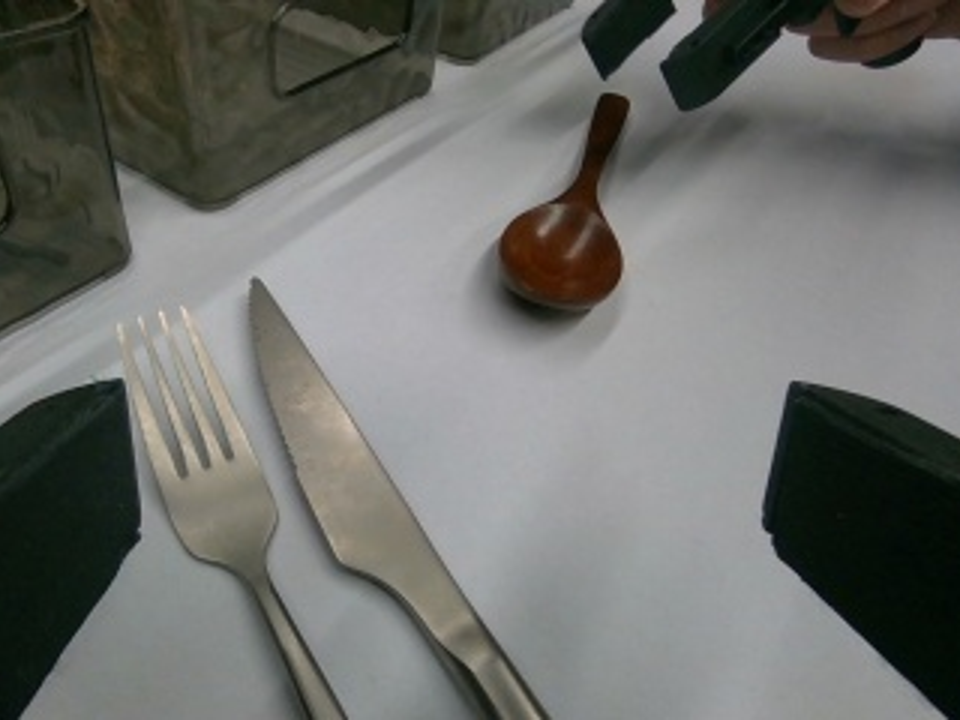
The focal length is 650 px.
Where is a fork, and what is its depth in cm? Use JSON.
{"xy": [214, 487], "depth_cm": 15.9}
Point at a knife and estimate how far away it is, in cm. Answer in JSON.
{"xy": [382, 547], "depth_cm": 15.0}
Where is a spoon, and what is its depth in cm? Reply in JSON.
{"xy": [559, 244], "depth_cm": 21.5}
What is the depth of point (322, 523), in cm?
15.3
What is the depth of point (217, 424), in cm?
17.5
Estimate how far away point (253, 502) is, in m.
0.16
